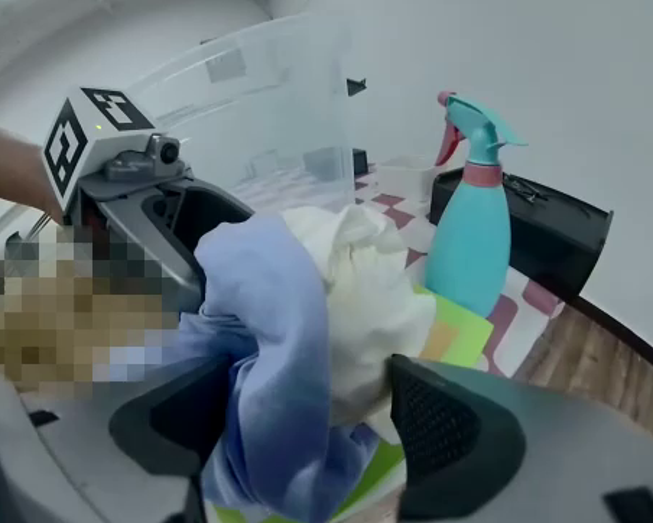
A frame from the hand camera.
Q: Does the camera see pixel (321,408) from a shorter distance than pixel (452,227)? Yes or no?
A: Yes
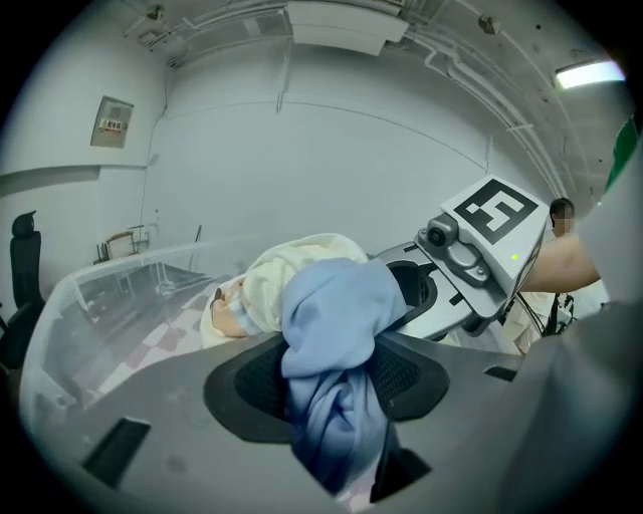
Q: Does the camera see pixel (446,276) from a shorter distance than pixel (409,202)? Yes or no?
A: Yes
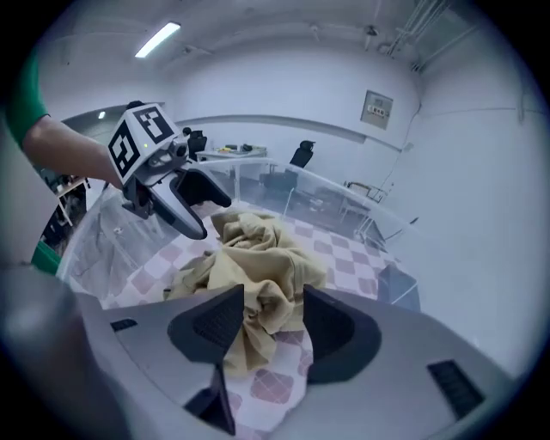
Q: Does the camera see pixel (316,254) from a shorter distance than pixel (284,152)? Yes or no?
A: Yes
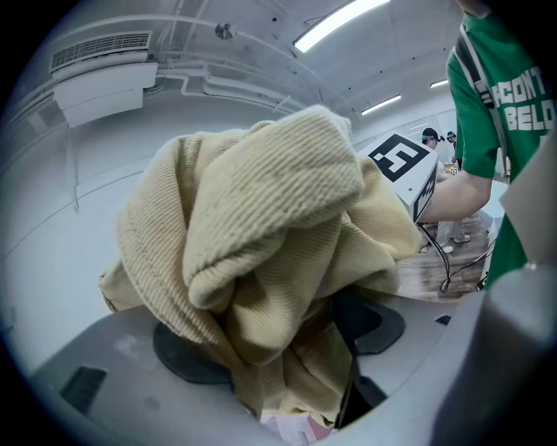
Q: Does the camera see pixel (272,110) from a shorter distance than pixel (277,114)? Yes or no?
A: Yes
